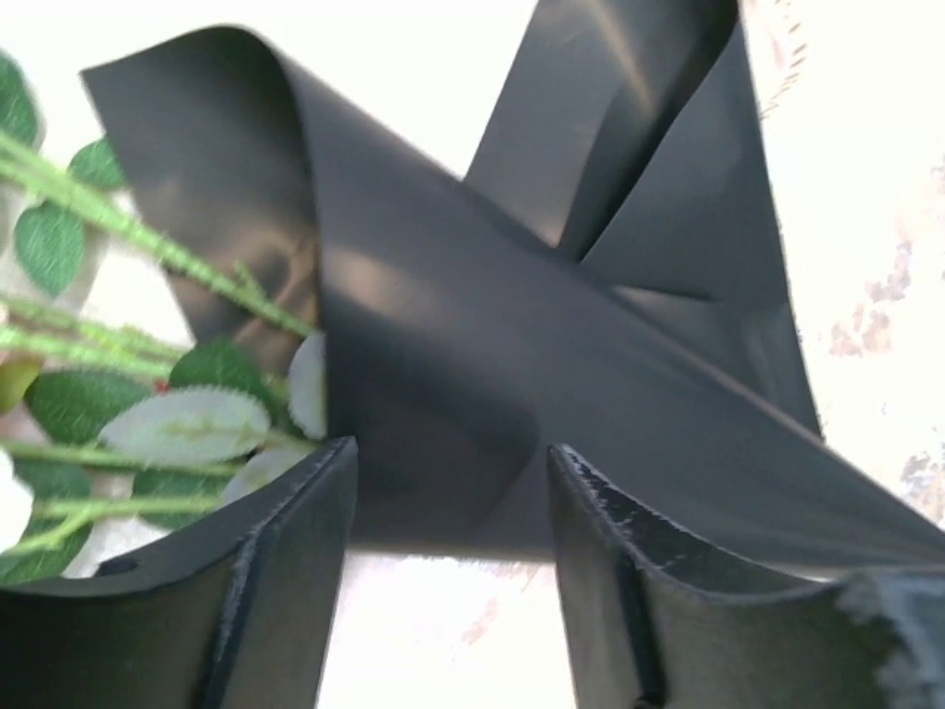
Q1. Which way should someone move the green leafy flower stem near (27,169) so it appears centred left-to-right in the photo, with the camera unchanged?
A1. Right.

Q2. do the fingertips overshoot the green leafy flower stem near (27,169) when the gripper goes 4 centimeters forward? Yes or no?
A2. No.

